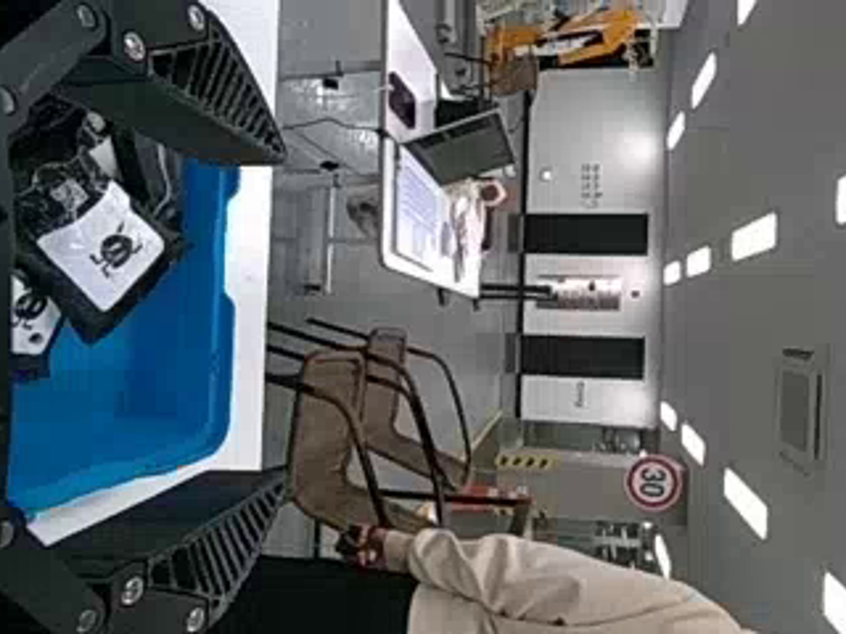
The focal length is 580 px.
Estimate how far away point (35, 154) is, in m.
0.275
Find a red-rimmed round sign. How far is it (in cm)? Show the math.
Location: (654, 484)
Opposite edges: (642, 509), (668, 457)
Size in pixels = sqrt((668 - 642)^2 + (509 - 457)^2) = 58 px
Actual size ≈ 49.1 cm
Depth = focal length * actual size / size in pixels = 580 * 49.1 / 58 = 491.0 cm
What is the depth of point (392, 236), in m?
1.241
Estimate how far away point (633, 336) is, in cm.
841.1
